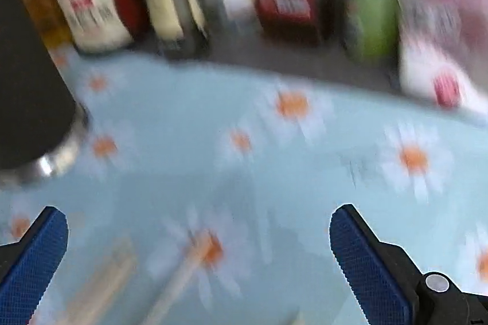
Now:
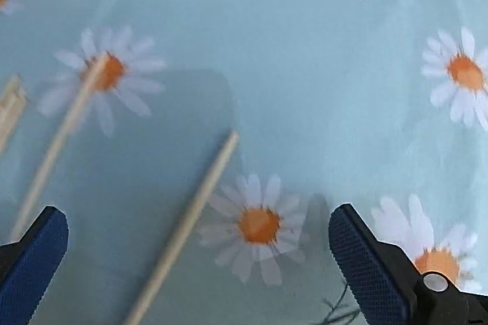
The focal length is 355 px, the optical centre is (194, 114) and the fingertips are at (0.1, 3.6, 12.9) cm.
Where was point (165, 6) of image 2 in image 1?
[260, 197]
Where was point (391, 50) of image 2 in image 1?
[434, 250]
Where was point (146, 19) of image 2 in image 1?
[244, 205]
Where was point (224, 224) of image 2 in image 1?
out of view
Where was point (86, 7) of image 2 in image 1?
[191, 178]
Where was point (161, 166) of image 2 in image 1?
out of view
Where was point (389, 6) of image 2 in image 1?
[441, 206]
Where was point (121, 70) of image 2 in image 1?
[220, 251]
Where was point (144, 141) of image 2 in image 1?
[233, 315]
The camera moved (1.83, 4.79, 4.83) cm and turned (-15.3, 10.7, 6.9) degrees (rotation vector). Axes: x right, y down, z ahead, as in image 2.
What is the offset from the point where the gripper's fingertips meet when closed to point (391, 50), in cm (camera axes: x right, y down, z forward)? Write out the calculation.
Same point in image 1: (434, 250)
Lens distortion: too large to triangulate
Depth by eye ≈ 15.1 cm
Right of the camera ≈ 9.6 cm
Down from the camera ≈ -3.1 cm
From the fingertips = (right, down, depth) - fingertips = (9.6, -3.1, 15.1) - (0.1, 3.6, 12.9) = (9.5, -6.7, 2.2) cm
Between the fingers? no
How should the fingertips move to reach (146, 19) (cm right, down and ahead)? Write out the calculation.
Same point in image 1: (244, 205)
Lens distortion: too large to triangulate
Depth by eye ≈ 18.4 cm
Right of the camera ≈ -2.6 cm
Down from the camera ≈ -5.1 cm
From the fingertips = (right, down, depth) - fingertips = (-2.6, -5.1, 18.4) - (0.1, 3.6, 12.9) = (-2.7, -8.7, 5.5) cm
Between the fingers? no
